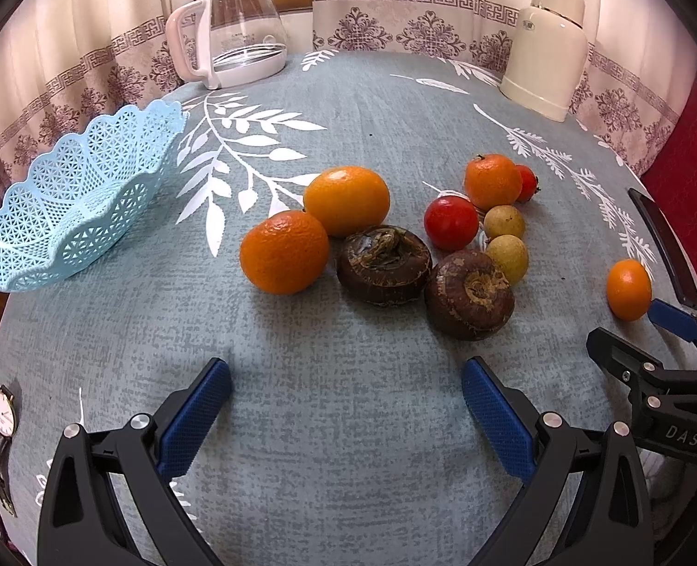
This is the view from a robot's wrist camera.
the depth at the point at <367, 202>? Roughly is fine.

Roughly 13 centimetres.

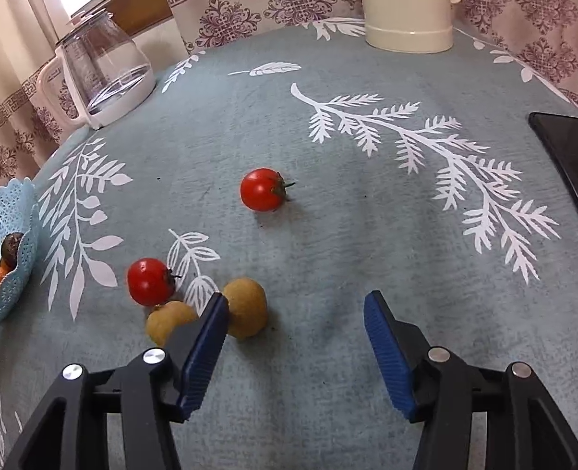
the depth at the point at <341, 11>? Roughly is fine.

Roughly 44 centimetres.

